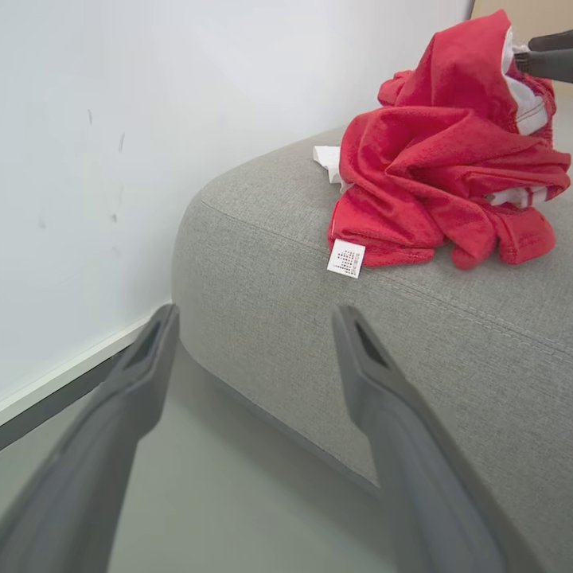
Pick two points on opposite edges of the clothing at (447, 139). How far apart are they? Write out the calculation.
Physical span: about 16.3 cm
Endpoints: (343, 136), (552, 142)
Apparent span = sqrt((552 - 343)^2 + (142 - 136)^2) = 209 px
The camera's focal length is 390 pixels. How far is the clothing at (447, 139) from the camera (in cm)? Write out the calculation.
Depth = focal length * physical span / apparent span = 390 * 16.3 / 209 = 30.4 cm
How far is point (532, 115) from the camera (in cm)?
28.0
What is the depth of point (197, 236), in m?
0.423
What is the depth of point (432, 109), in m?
0.297
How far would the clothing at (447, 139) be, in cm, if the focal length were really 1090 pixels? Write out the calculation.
Depth = focal length * physical span / apparent span = 1090 * 16.3 / 209 = 85.0 cm
